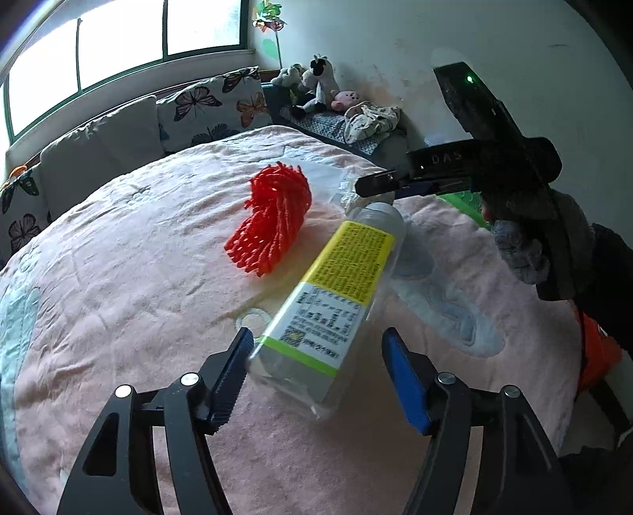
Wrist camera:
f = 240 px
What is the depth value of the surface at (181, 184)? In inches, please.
11.3 in
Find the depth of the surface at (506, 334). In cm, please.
15.6 cm
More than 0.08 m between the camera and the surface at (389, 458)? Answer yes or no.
yes
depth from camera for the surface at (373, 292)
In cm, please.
12.0 cm
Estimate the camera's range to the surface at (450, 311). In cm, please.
17.3 cm
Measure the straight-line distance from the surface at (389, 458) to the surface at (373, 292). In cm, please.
9.7 cm
